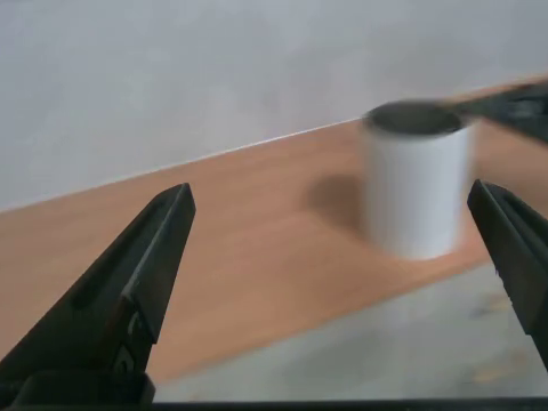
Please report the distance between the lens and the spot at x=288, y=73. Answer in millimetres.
926 mm
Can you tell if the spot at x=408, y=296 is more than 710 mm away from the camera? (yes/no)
no
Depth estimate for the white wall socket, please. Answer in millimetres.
not in frame
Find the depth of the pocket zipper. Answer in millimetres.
not in this picture
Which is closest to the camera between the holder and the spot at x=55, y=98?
the holder
